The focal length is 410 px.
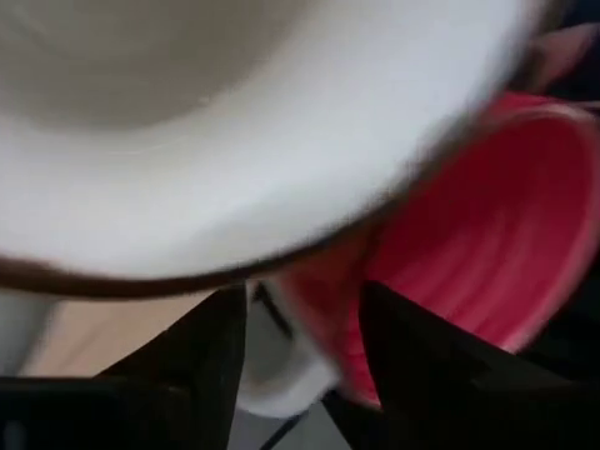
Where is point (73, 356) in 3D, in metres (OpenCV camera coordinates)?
(-0.134, 0.078, 0.229)

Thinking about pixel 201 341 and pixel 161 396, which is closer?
pixel 161 396

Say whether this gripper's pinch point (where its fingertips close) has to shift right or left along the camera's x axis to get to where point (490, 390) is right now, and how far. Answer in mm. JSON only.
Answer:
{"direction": "right", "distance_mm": 24}

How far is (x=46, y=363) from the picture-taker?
0.222 metres

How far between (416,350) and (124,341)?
21.7 centimetres

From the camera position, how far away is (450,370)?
0.214 feet

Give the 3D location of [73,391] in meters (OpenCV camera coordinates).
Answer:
(-0.020, 0.014, 0.033)

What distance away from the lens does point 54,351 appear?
0.221m

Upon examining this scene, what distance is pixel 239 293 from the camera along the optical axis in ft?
0.310

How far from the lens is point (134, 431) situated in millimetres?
35

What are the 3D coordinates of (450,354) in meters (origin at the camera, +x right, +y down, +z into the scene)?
(0.025, 0.021, 0.068)

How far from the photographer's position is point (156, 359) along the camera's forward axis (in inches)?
2.45

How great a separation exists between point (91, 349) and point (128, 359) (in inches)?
7.99

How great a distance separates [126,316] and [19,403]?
0.220 metres

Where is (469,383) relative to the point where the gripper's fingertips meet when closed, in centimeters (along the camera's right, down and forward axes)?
(2.2, 0.3, -4.9)

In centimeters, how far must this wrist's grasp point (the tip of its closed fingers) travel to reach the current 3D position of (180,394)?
6.1

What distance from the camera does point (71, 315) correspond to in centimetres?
21.7

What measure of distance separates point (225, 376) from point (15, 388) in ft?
0.149

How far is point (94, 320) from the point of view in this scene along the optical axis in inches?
8.85

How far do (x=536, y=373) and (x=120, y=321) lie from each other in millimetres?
225

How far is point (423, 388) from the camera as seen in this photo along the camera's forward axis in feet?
0.242

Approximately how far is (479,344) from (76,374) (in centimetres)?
24.4
